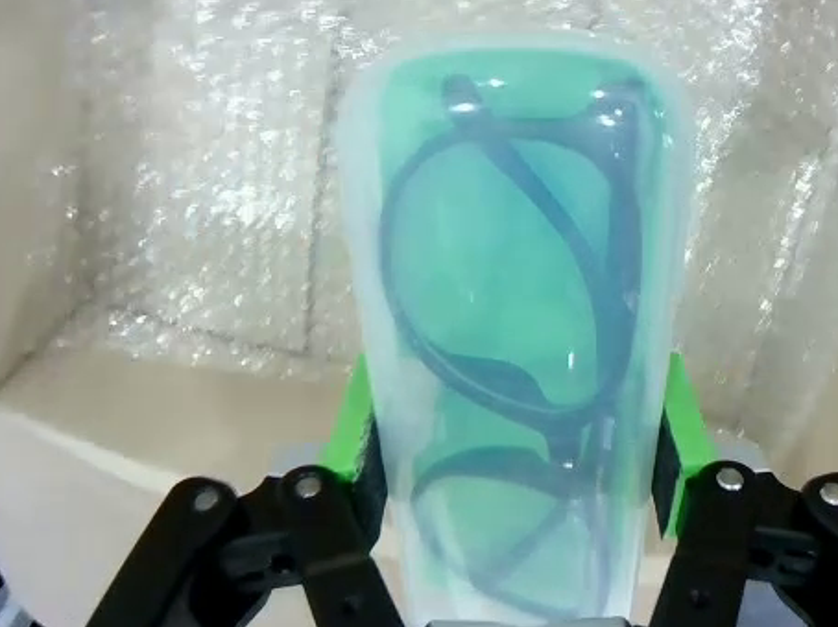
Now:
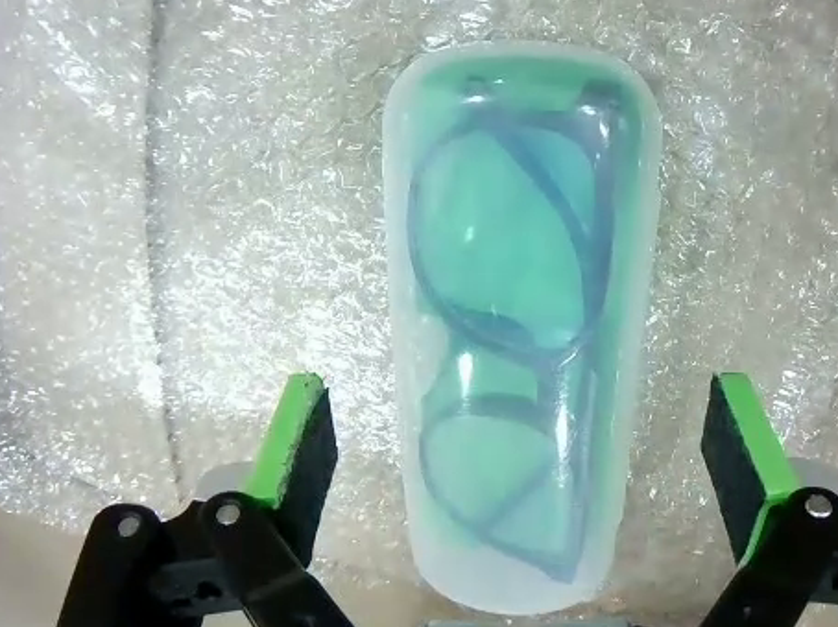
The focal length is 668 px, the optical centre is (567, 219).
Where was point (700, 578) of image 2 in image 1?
[736, 370]
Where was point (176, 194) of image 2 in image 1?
[362, 52]
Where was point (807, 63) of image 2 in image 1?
out of view
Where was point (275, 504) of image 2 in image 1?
on the gripper
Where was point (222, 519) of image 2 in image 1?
on the gripper
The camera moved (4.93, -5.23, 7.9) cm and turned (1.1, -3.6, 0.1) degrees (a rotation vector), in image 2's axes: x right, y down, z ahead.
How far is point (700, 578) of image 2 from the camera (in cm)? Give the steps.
Match in image 1: (736, 370)
Lens distortion: too large to triangulate
Depth ≈ 21.1 cm
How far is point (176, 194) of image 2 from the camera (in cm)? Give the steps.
Match in image 1: (362, 52)
Lens distortion: too large to triangulate
Depth ≈ 16.9 cm
